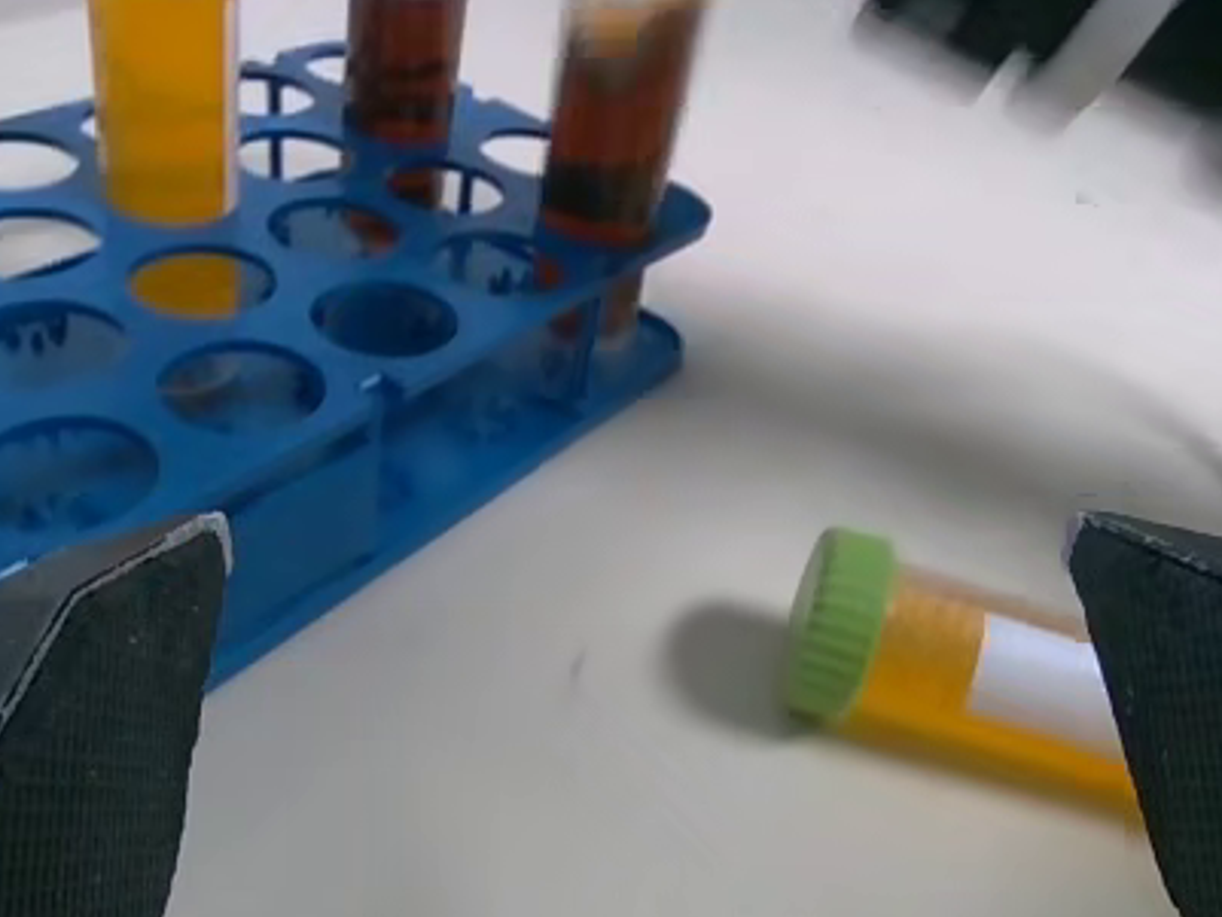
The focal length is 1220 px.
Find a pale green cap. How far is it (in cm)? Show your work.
Location: (839, 607)
Edge pixels: (805, 713), (865, 534)
Span in the image = sqrt((865 - 805)^2 + (713 - 534)^2) = 189 px
Real span: about 3.4 cm
Depth = focal length * real span / span in the image = 1220 * 3.4 / 189 = 21.9 cm
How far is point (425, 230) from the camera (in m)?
0.27
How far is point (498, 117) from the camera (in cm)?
31.9
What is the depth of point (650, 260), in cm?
27.3
